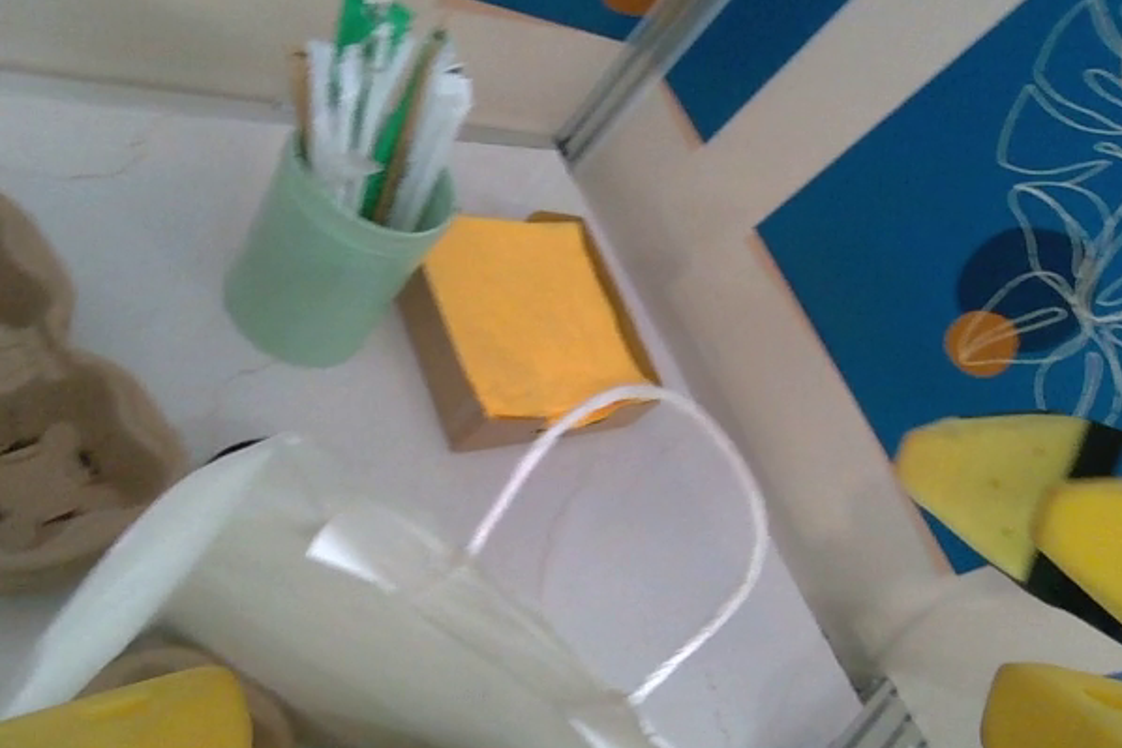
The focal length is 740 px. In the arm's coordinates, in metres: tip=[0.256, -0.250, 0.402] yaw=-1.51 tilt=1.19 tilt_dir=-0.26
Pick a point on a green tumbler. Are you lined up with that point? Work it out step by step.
Green tumbler: at (314, 280)
Going straight down, the gripper lands: below the picture
Gap right in the picture: about -0.013 m
Gap up in the picture: about 0.323 m
Picture right, in the arm's axes = (cos(yaw), sin(yaw)) = (cos(-1.51), sin(-1.51)) = (0.061, -0.998)
Picture up, in the arm's axes = (-sin(yaw), cos(yaw)) = (0.998, 0.061)
Move = gap right * picture right + gap up * picture up = -0.013 * (0.061, -0.998) + 0.323 * (0.998, 0.061) = (0.322, 0.033) m
Goal = tip + move = (0.256, -0.250) + (0.322, 0.033) = (0.578, -0.217) m
Length of the move = sqrt(0.322^2 + 0.033^2) = 0.324 m
Lined up (within 0.02 m)? 0.324 >= 0.02, so no
